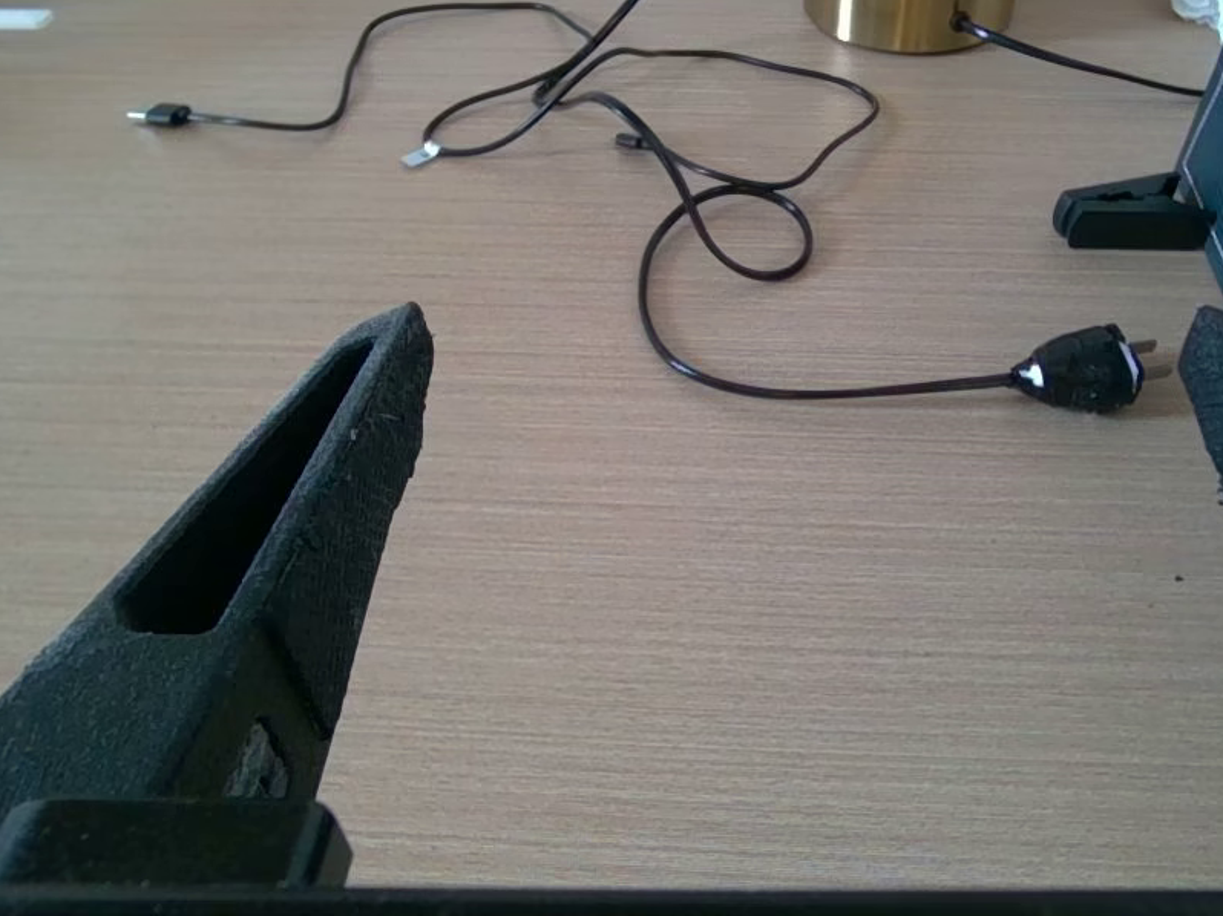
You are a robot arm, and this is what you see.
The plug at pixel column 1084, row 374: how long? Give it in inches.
1.8 inches
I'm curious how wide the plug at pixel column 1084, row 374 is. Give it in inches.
1.2 inches
